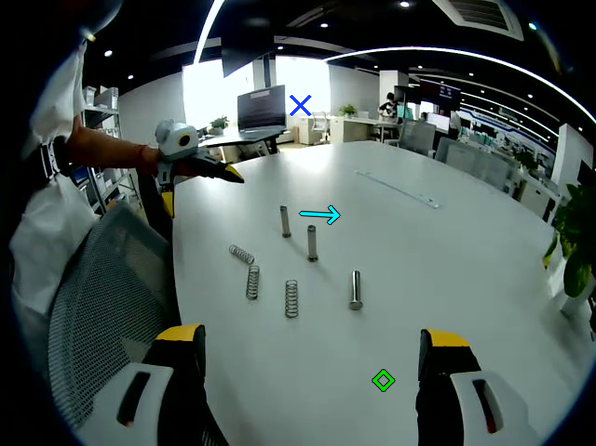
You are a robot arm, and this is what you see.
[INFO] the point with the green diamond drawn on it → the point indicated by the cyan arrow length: 313 mm
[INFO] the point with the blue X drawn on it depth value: 3946 mm
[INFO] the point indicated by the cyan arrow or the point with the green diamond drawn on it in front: the point with the green diamond drawn on it
